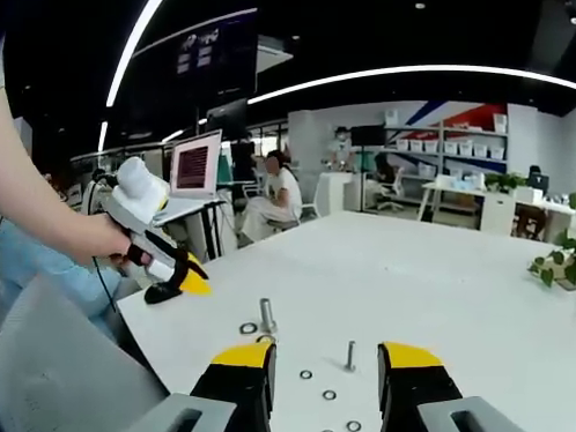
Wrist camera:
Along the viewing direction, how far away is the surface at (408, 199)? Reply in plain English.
The picture puts the surface at (408, 199) at a depth of 4.77 m.
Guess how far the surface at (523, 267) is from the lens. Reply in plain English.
Seen from the camera, the surface at (523, 267) lies at a depth of 0.51 m.
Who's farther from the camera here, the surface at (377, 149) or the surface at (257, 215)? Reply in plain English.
Between the surface at (377, 149) and the surface at (257, 215), the more distant from the lens is the surface at (377, 149).
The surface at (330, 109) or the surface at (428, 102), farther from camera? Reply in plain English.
Of the surface at (330, 109) and the surface at (428, 102), the one sitting further away is the surface at (330, 109).
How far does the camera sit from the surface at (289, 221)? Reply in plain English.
In camera coordinates, the surface at (289, 221) has a depth of 2.49 m.
